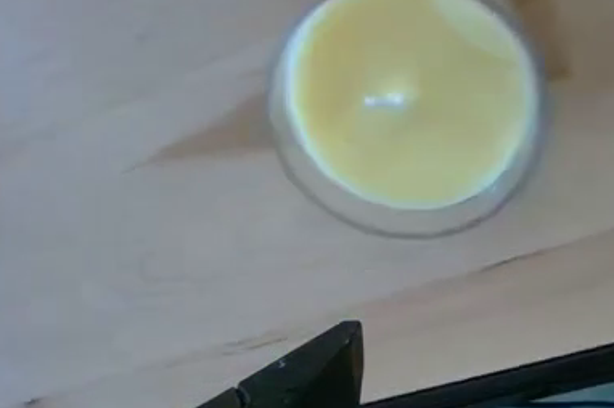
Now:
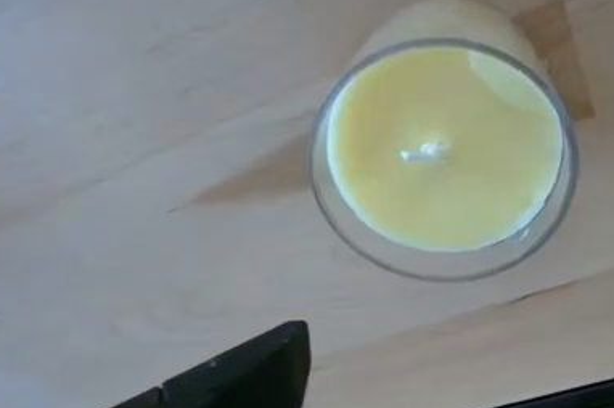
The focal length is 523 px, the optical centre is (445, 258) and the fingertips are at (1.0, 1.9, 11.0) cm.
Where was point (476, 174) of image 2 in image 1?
[444, 125]
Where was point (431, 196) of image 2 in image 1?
[398, 149]
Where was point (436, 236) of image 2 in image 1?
[404, 193]
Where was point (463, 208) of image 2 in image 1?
[432, 161]
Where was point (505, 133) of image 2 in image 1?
[474, 81]
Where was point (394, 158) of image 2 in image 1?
[358, 106]
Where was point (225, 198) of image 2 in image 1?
[184, 155]
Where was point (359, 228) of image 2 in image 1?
[324, 184]
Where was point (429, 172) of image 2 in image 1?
[395, 122]
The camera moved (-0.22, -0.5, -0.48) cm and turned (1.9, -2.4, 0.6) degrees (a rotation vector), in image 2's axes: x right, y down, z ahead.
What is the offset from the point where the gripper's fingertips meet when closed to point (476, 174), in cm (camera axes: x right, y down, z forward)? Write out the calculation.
Match in image 1: (444, 125)
Lens distortion: small
Without the rotation = (444, 125) rotated by (-1.9, 2.4, -0.6) degrees = (465, 143)
Parallax in y = 143 − 174 = -31 px
Pixels from centre = 143 − 258 = -115 px
Depth = (focal length × move down − pixels from centre × move ahead) / parallax = (523 × (-0.5) − (-115) × (-0.48)) / (-31) = (-261.5 − 55.2) / (-31) = -316.7 / (-31) = 10.2 cm
Right of the camera = (x − centre x) × depth / focal length = (476 − 445) × 10.2 / 523 = 0.6 cm
Down from the camera = (y − centre y) × depth / focal length = (174 − 258) × 10.2 / 523 = -1.6 cm
From the fingertips = (right, down, depth) − fingertips = (0.6, -1.6, 10.2) − (1.0, 1.9, 11.0) = (-0.4, -3.5, -0.8) cm
Between the fingers? no
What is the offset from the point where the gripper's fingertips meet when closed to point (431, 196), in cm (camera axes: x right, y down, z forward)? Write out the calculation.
Match in image 1: (398, 149)
Lens distortion: small
Without the rotation = (398, 149) rotated by (-1.9, 2.4, -0.6) degrees = (419, 168)
Parallax in y = 168 − 196 = -28 px
Pixels from centre = 168 − 258 = -90 px
Depth = (focal length × move down − pixels from centre × move ahead) / parallax = (523 × (-0.5) − (-90) × (-0.48)) / (-28) = (-261.5 − 43.2) / (-28) = -304.7 / (-28) = 10.9 cm
Right of the camera = (x − centre x) × depth / focal length = (431 − 445) × 10.9 / 523 = -0.3 cm
Down from the camera = (y − centre y) × depth / focal length = (196 − 258) × 10.9 / 523 = -1.3 cm
From the fingertips = (right, down, depth) − fingertips = (-0.3, -1.3, 10.9) − (1.0, 1.9, 11.0) = (-1.3, -3.2, -0.1) cm
Between the fingers? no
